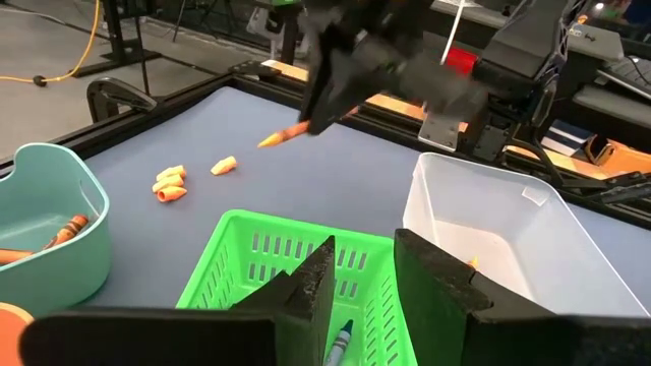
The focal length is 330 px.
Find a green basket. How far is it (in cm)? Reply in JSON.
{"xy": [260, 244], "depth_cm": 21.0}
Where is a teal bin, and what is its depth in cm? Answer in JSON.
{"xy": [51, 188], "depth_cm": 22.2}
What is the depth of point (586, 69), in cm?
63.1
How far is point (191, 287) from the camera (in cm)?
15.7
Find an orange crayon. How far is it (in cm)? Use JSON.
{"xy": [170, 193], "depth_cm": 27.4}
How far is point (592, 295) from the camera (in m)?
0.22
